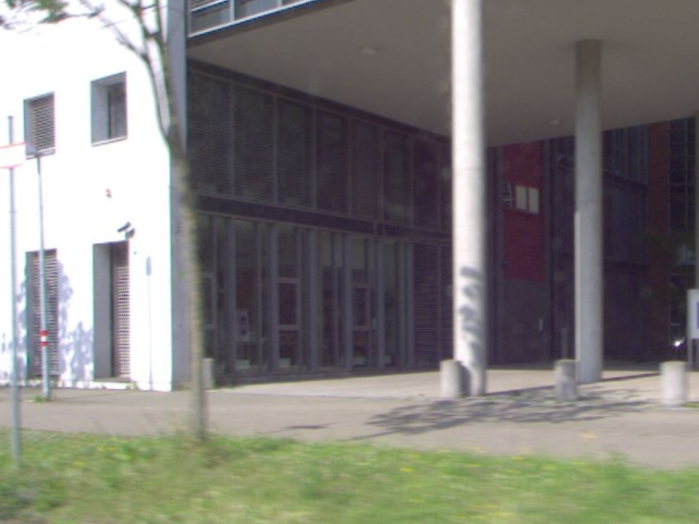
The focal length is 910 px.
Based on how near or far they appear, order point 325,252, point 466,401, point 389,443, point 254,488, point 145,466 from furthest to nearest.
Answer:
1. point 325,252
2. point 466,401
3. point 389,443
4. point 145,466
5. point 254,488

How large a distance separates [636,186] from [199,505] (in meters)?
35.1

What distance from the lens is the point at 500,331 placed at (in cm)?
3014

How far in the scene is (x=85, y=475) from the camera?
8627mm

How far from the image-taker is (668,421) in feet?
35.0

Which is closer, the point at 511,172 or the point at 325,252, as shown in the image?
the point at 325,252

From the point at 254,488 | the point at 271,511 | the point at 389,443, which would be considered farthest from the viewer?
the point at 389,443

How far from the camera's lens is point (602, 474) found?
22.0 ft

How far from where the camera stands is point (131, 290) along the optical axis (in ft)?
66.6

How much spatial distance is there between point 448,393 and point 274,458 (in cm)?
681

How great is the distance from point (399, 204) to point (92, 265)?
30.1ft

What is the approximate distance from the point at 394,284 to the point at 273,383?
285 inches

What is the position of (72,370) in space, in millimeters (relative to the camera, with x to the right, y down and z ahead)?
(-6201, 2423, 21728)

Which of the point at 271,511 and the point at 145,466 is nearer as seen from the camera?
the point at 271,511

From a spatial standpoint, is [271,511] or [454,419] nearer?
[271,511]

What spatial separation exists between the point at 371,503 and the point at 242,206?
15.9 metres

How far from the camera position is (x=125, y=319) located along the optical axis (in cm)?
2173

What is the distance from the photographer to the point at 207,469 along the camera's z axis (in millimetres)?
8333

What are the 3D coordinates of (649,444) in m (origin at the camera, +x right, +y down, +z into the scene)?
(3.11, 1.80, 8.96)

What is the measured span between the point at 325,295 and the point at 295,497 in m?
22.2

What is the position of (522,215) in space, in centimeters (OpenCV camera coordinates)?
(616, -159, 3187)

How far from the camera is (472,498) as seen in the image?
641 cm

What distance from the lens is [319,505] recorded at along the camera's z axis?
6764mm
